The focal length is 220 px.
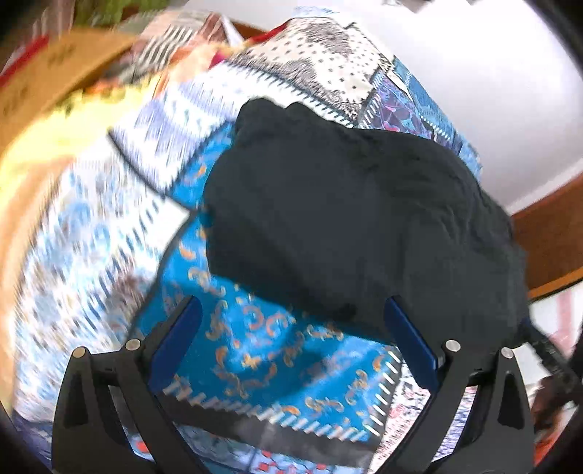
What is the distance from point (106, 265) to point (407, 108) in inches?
19.61

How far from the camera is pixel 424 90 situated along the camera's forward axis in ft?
1.450

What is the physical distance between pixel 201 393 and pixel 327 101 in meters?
0.349

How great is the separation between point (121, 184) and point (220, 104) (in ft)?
0.509

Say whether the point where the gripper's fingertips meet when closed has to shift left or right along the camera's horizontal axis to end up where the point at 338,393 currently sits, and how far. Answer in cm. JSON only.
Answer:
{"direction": "right", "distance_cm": 3.6}

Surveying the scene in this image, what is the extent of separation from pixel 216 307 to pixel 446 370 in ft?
0.469

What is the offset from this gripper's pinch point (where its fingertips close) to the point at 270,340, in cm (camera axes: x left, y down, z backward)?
(1.7, 4.5, -2.5)

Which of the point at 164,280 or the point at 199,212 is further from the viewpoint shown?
the point at 199,212

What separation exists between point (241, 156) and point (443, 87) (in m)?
1.382

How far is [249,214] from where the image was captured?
14.3cm

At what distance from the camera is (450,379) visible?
45 millimetres

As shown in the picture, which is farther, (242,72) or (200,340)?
(242,72)

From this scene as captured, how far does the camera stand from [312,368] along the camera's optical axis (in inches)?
6.14

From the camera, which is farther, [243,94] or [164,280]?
[243,94]

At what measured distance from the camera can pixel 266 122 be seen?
0.178 metres

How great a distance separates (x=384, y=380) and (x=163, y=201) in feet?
0.768

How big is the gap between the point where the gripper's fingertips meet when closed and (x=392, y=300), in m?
0.059

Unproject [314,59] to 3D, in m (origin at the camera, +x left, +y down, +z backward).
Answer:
(-0.031, -0.252, -0.247)

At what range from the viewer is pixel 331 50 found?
0.832ft

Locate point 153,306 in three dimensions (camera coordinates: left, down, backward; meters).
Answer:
(0.093, 0.047, -0.124)

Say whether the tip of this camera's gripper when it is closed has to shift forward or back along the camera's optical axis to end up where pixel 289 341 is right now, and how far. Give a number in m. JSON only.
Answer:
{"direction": "forward", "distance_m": 0.031}

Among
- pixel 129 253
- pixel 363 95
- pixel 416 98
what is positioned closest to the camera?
pixel 129 253

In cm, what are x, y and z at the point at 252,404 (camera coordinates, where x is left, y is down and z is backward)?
(3.0, 12.5, -12.9)

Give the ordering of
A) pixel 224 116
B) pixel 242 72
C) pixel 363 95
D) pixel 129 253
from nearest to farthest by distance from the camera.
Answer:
pixel 129 253 → pixel 224 116 → pixel 242 72 → pixel 363 95

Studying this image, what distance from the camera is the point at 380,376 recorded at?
146 millimetres

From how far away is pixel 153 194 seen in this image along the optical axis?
15.9 cm

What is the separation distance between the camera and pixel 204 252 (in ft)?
0.511
